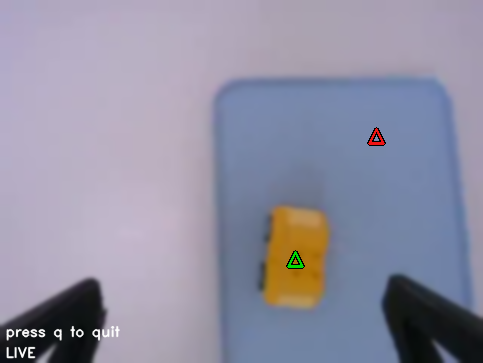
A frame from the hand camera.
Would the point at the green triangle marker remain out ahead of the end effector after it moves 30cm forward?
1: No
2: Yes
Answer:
1
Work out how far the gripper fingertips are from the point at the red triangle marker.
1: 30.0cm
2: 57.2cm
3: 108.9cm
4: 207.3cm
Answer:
1
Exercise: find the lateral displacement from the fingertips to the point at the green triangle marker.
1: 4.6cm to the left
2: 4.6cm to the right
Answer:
2
